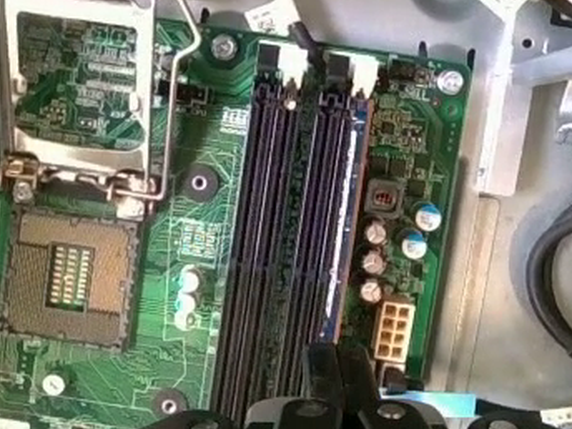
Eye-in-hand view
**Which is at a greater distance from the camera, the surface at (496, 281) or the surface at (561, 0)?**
The surface at (496, 281).

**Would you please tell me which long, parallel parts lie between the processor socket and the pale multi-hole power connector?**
The memory slots

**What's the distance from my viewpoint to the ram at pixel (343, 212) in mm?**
Approx. 187 millimetres.

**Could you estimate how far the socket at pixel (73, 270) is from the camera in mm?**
Approx. 214 millimetres.

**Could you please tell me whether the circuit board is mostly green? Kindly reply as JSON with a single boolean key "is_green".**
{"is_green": true}

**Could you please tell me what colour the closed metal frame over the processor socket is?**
The frame is open, and it's silver.

